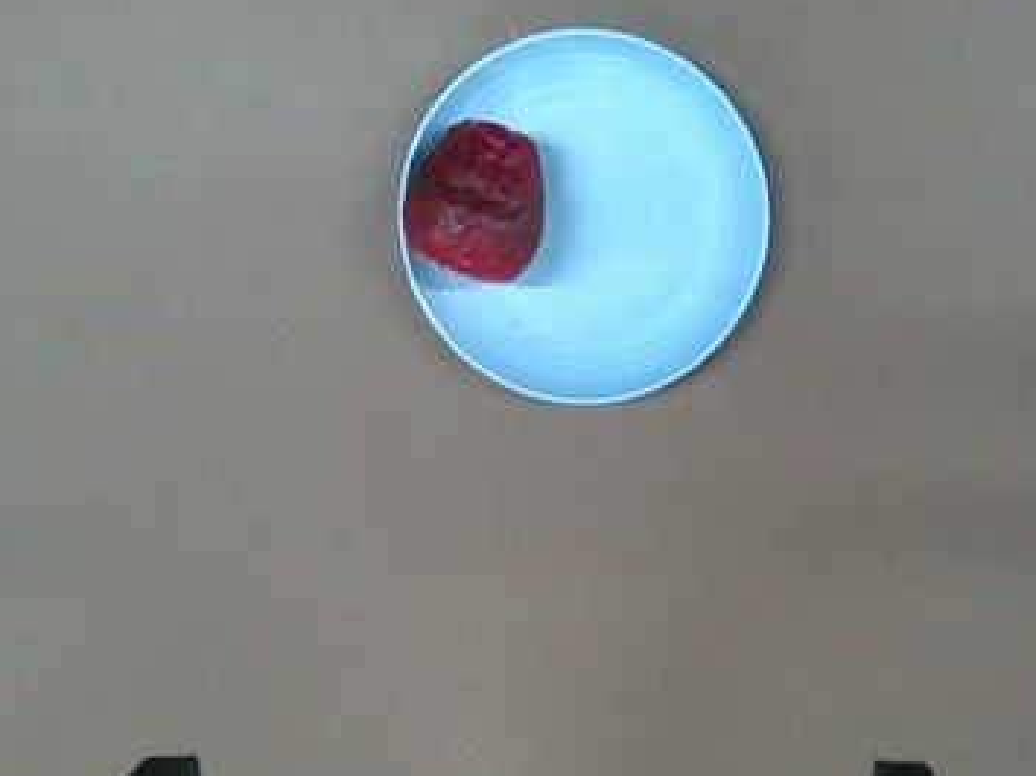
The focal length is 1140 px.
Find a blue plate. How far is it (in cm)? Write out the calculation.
Pixel: (640, 284)
Endpoints: (585, 30), (585, 404)
Apparent size = 404 - 30 = 374 px
True size ~ 20.1 cm
Depth = focal length * true size / apparent size = 1140 * 20.1 / 374 = 61.3 cm
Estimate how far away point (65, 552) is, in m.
0.675
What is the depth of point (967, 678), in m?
0.670
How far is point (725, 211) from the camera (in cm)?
62.0
